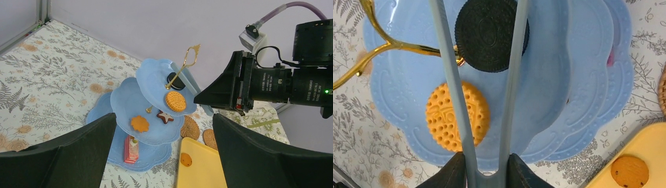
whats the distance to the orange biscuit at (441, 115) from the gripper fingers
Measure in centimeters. About 4.8 centimetres
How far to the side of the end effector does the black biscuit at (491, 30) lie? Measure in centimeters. 0.2 centimetres to the right
